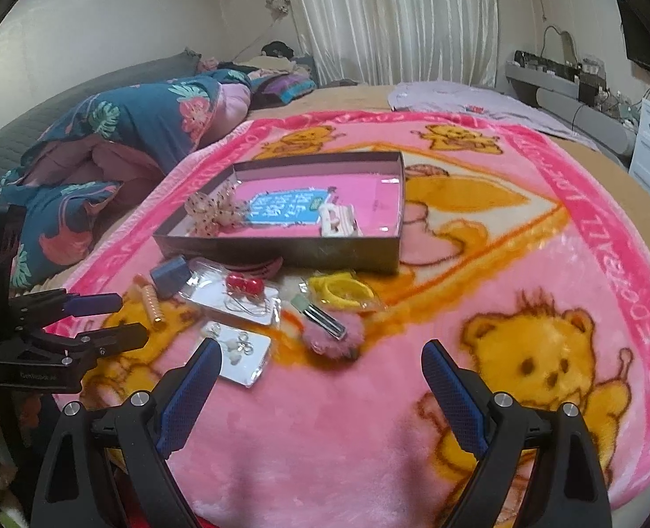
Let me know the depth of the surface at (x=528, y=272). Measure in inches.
About 8.4 in
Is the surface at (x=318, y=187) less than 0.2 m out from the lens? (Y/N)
N
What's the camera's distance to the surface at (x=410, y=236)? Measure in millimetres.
About 284 mm
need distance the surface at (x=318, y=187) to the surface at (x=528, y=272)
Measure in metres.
About 0.305 m
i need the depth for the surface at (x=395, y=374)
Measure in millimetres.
About 167 mm
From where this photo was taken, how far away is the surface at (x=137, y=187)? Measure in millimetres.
About 587 mm
